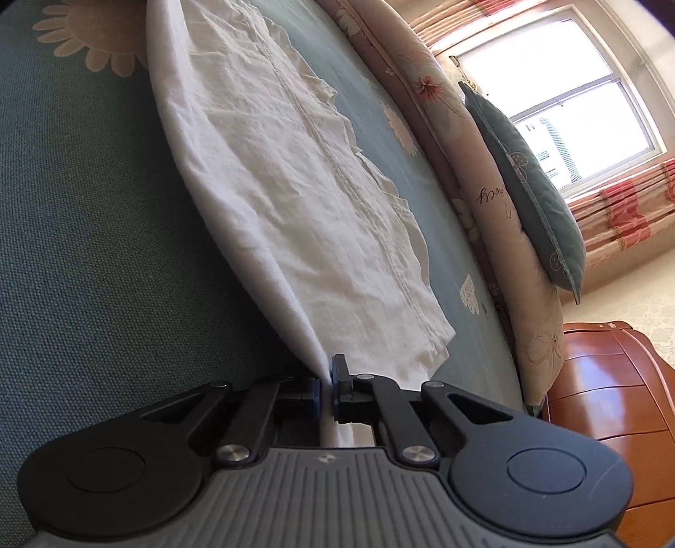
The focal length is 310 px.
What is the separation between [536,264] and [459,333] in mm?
503

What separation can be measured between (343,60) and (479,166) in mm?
411

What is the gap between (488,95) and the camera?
74.31 inches

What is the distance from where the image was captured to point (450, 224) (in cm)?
61.9

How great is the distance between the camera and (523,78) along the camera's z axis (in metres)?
1.689

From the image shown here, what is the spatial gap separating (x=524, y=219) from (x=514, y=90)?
195.9 centimetres

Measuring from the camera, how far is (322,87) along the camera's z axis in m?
0.333

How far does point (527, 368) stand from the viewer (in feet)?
2.280

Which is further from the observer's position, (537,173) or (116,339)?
(537,173)

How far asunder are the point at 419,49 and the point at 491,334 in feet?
2.581

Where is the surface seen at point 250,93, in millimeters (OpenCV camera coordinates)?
(-58, -148, 200)

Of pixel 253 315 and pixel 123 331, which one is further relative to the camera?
pixel 253 315

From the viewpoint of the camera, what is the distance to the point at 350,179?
26.4cm

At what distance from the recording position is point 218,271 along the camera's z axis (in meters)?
0.140

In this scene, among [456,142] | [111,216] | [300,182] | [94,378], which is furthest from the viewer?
[456,142]

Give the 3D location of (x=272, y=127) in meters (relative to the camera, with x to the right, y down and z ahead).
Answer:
(-0.039, -0.118, 0.205)

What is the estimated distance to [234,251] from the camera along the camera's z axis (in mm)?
114

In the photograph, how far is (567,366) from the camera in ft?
3.028

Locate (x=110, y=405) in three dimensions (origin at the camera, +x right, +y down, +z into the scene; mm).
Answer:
(-75, 40, 84)

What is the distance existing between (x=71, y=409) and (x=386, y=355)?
0.181 m

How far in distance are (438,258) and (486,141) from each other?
56.9 cm

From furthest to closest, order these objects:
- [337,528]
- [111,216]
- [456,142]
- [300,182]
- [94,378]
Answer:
[456,142], [300,182], [111,216], [94,378], [337,528]

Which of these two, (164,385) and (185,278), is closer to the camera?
(164,385)
